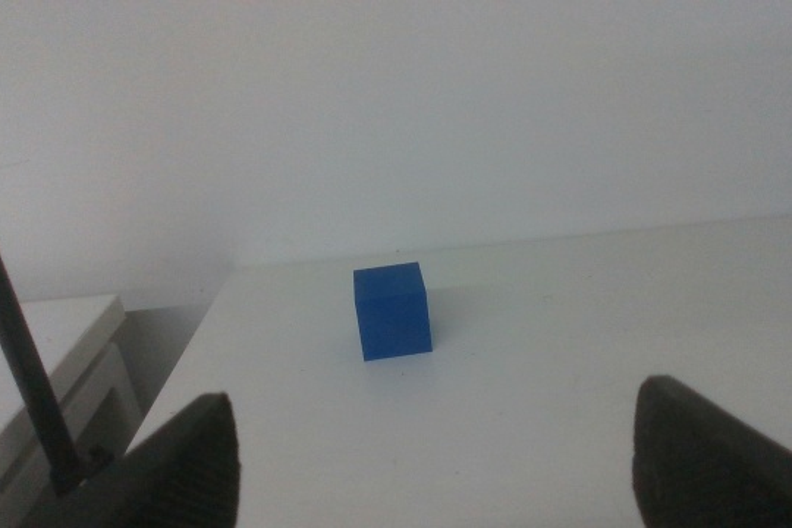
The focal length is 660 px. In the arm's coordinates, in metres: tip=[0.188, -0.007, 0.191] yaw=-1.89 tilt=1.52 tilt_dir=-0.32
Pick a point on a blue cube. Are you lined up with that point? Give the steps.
Blue cube: at (390, 285)
Spot straight below the gripper: below the image
Error right in the image ≈ -0.034 m
Error up in the image ≈ 0.344 m
Image right, in the arm's axes = (cos(yaw), sin(yaw)) = (cos(-1.89), sin(-1.89)) = (-0.314, -0.949)
Image up, in the arm's axes = (-sin(yaw), cos(yaw)) = (0.949, -0.314)
Move = error right × image right + error up × image up = -0.034 × (-0.314, -0.949) + 0.344 × (0.949, -0.314) = (0.337, -0.076) m
Target = tip + move = (0.188, -0.007) + (0.337, -0.076) = (0.525, -0.083) m
Distance to move = √(0.337² + (-0.076)²) = 0.345 m
Lined up (within 0.02 m)? 0.345 ≥ 0.02, so no
